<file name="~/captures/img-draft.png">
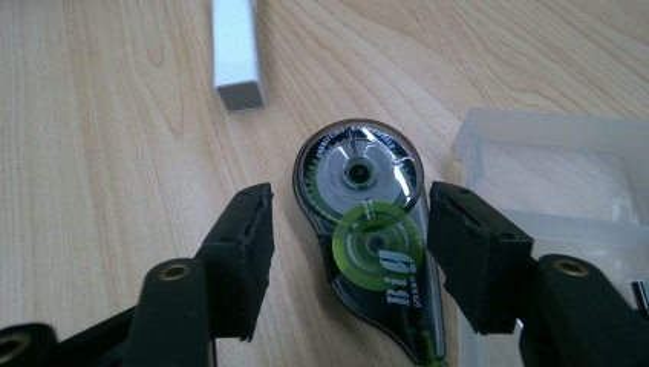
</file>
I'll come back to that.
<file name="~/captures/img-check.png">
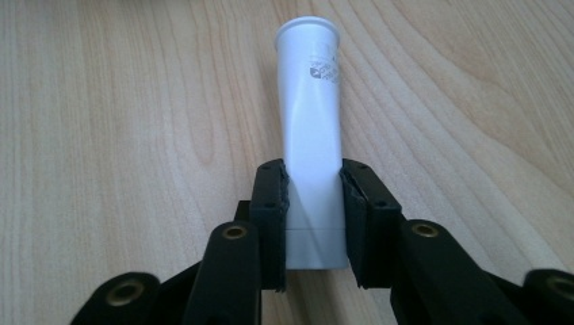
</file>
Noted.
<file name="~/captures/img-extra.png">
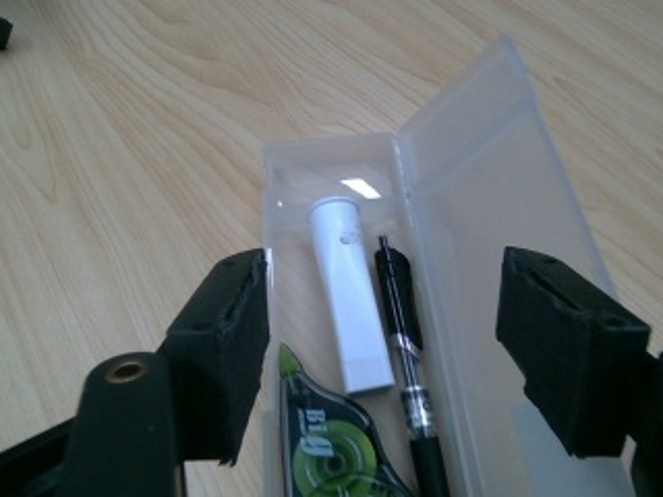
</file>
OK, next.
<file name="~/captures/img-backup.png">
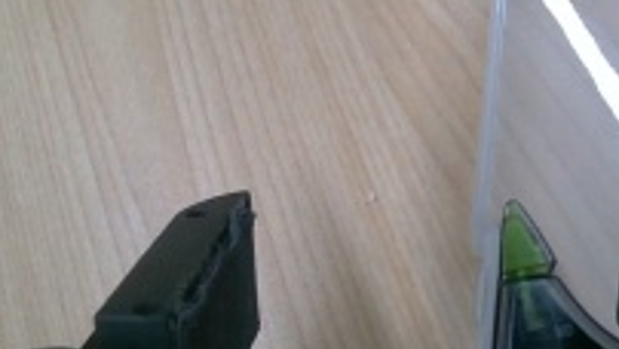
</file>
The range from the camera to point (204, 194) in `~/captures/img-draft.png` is 5.5in.
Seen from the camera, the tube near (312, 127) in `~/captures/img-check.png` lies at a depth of 3.3in.
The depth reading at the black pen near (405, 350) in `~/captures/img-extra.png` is 7.6in.
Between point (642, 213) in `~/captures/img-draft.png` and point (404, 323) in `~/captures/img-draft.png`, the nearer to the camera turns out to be point (404, 323) in `~/captures/img-draft.png`.
